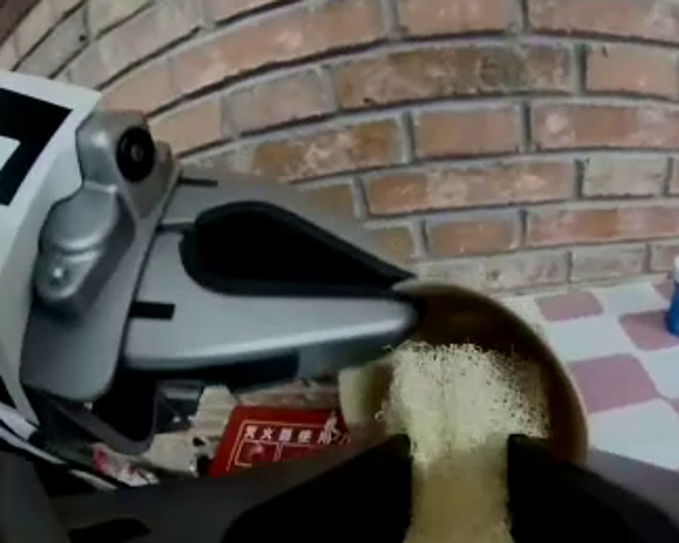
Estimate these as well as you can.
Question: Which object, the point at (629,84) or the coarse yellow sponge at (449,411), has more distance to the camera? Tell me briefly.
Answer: That would be the point at (629,84).

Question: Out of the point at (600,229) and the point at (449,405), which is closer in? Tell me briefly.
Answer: The point at (449,405), I think.

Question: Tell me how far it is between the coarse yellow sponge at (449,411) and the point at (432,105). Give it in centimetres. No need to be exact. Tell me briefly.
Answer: Close to 29 centimeters.

